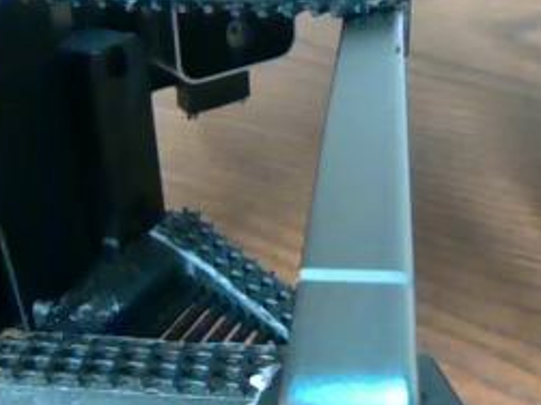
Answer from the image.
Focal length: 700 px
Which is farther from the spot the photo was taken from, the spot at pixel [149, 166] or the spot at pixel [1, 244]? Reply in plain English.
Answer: Out of the spot at pixel [149, 166] and the spot at pixel [1, 244], the one further from the camera is the spot at pixel [149, 166].
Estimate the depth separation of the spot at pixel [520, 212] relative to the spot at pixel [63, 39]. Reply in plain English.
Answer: The spot at pixel [520, 212] is more remote from the camera than the spot at pixel [63, 39] by 19.9 cm.
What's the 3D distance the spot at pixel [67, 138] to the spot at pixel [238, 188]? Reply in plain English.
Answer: The spot at pixel [67, 138] and the spot at pixel [238, 188] sit about 27.5 cm from each other.
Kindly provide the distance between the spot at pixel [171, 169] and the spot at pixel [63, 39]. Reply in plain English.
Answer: Measured point to point, the spot at pixel [171, 169] and the spot at pixel [63, 39] are 31.1 cm apart.
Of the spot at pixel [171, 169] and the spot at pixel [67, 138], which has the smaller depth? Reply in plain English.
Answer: Out of the spot at pixel [171, 169] and the spot at pixel [67, 138], closest to the camera is the spot at pixel [67, 138].
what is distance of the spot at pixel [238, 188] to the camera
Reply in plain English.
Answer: The distance between the lens and the spot at pixel [238, 188] is 42.8 cm.
